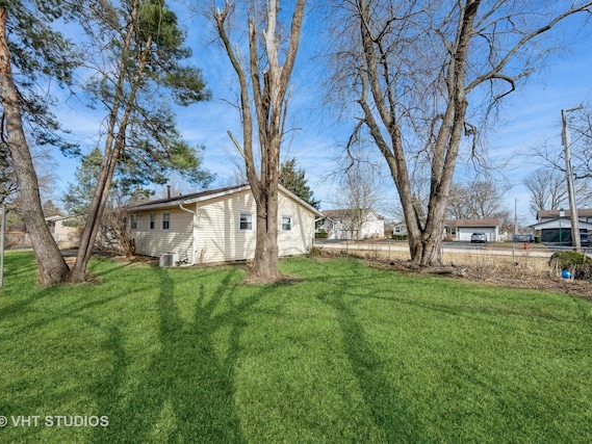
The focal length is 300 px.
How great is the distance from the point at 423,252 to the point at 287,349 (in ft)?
24.6

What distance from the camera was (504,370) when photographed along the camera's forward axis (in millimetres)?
3103

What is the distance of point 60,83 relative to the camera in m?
7.77

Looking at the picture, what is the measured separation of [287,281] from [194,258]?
5126mm

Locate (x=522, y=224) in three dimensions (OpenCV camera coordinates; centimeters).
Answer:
(4335, 41, 5733)

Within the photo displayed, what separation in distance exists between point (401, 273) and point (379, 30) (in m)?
7.69

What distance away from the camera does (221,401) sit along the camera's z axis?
8.16ft

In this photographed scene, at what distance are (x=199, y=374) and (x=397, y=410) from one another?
72.9 inches

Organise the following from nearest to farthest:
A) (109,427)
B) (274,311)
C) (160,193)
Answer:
(109,427) < (274,311) < (160,193)

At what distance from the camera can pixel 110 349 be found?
3486mm

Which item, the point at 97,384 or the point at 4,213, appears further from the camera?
the point at 4,213

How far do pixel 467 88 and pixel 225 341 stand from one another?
10476 millimetres

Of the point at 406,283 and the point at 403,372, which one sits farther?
the point at 406,283

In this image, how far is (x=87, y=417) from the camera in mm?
2289

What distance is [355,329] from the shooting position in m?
4.27

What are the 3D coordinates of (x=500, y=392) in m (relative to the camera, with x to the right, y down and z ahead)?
(1.84, 1.54, 2.70)

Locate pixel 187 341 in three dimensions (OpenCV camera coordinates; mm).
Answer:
(-1375, 1517, 3756)

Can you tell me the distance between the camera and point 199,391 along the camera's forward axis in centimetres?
263

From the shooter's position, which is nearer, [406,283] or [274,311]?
[274,311]

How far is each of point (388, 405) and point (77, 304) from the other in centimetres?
573

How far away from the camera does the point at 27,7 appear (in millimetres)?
6731

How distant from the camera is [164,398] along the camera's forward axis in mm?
2510

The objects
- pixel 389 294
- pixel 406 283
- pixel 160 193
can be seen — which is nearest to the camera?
pixel 389 294
